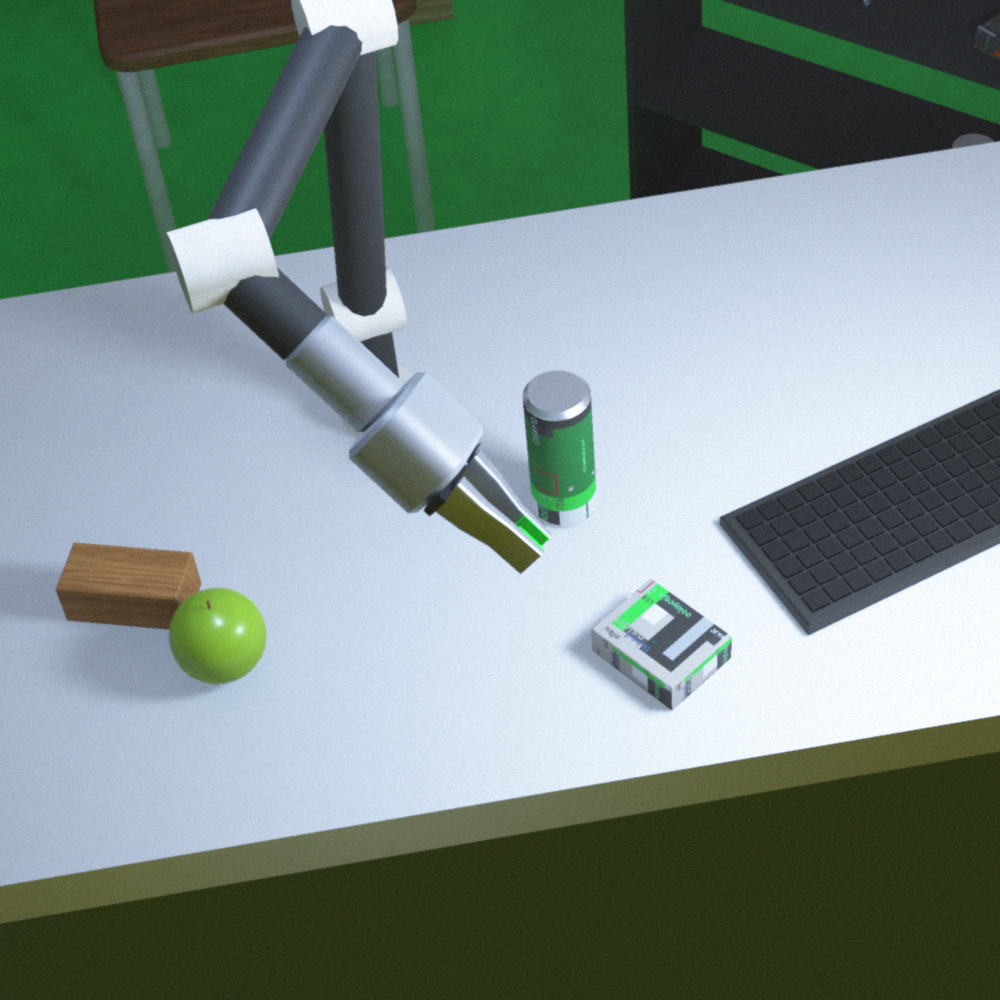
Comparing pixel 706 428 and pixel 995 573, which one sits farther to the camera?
pixel 706 428

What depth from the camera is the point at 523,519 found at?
51.89 inches

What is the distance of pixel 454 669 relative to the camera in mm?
1586

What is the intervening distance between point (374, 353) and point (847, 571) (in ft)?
1.38

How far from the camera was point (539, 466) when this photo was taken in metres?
1.62

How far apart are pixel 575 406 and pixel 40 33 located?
7.657 ft

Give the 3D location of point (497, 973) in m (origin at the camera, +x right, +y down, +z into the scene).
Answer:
(-0.001, 0.241, 1.050)

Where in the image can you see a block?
[126,585]

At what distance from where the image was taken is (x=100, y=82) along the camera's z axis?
350.5 centimetres

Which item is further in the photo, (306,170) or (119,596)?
(306,170)

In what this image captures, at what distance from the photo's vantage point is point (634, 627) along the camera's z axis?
1.56 m

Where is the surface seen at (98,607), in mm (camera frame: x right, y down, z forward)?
(-316, 85, 1622)

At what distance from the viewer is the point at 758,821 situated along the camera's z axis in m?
0.98

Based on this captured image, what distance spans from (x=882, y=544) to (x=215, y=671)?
0.53m

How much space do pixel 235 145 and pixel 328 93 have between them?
6.885 feet

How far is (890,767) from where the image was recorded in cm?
96.5

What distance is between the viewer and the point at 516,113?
3.37 m
